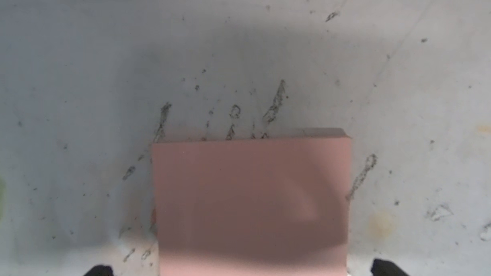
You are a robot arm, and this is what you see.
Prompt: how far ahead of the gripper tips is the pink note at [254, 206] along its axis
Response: 1 cm

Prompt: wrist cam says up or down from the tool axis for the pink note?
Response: up

